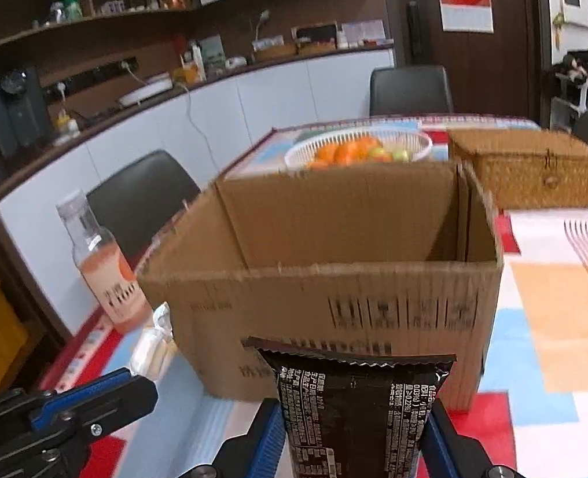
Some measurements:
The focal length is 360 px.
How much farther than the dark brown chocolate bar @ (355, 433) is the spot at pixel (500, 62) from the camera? 176.0cm
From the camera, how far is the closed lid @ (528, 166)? 43.0cm
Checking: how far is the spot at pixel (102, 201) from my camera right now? 83.4cm
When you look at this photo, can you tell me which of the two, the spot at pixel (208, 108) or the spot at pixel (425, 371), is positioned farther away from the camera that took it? the spot at pixel (208, 108)
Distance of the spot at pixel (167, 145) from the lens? 142.1cm
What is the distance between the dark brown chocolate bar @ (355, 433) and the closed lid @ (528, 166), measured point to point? 49.3cm
